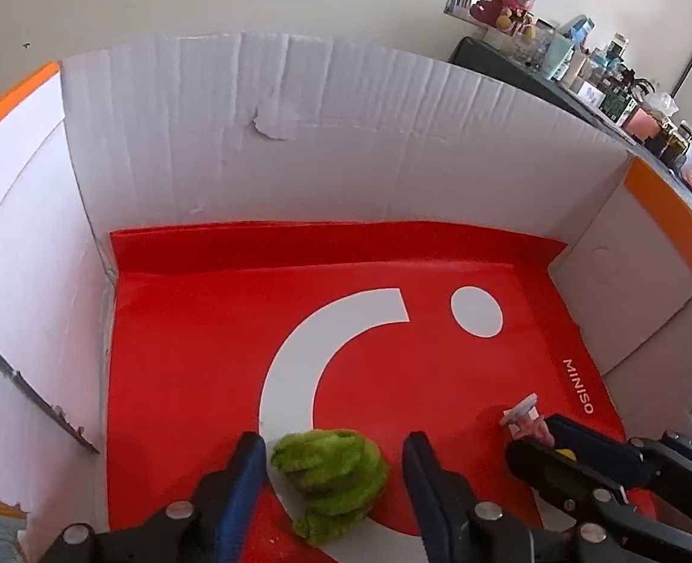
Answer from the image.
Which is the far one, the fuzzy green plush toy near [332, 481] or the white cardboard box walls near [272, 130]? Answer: white cardboard box walls
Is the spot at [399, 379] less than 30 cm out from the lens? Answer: yes
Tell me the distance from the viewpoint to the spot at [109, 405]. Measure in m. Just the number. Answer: 0.115
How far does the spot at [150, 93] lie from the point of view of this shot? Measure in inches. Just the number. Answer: 4.0
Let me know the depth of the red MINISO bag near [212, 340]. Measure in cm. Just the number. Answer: 14.4
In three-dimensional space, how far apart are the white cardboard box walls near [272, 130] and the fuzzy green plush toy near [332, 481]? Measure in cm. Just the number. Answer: 12.3
